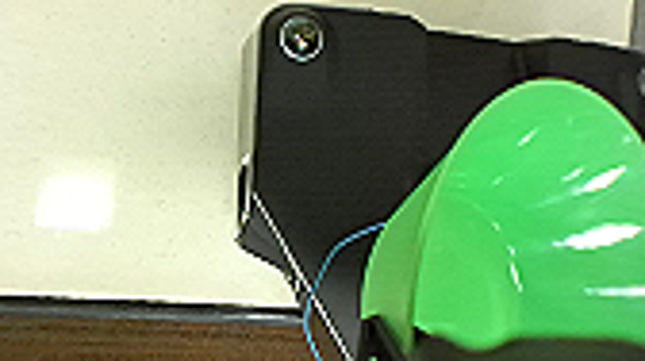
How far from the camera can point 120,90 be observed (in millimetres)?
686

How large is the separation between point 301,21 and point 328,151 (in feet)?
0.54

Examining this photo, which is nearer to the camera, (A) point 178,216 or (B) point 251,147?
(B) point 251,147

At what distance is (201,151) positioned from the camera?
70.7 centimetres

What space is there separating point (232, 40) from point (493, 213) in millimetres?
665

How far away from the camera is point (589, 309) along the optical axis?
0.594ft

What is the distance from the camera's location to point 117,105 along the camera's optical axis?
0.69 metres

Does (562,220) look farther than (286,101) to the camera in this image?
No

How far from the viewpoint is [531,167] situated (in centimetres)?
18.2

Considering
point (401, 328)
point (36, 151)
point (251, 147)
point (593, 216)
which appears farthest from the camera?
point (36, 151)

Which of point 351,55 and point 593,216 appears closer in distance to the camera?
point 593,216

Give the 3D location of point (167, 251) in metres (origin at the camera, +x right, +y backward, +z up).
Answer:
(-0.312, -0.700, -0.142)

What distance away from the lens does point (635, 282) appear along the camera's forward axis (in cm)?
17.6

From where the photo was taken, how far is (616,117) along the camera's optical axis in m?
0.17

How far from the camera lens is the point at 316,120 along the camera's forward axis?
42.9 cm

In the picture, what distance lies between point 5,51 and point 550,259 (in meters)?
0.91

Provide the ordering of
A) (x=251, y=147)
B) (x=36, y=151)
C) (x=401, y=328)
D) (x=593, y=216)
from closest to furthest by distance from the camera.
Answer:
(x=401, y=328)
(x=593, y=216)
(x=251, y=147)
(x=36, y=151)

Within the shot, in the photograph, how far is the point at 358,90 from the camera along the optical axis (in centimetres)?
44.2

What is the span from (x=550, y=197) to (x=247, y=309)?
659mm

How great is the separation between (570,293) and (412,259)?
112mm

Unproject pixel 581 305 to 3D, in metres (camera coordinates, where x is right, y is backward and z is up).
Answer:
(0.136, -0.183, -0.066)

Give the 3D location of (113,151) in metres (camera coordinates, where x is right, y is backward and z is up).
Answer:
(-0.410, -0.683, 0.057)

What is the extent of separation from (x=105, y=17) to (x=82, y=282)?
519 millimetres
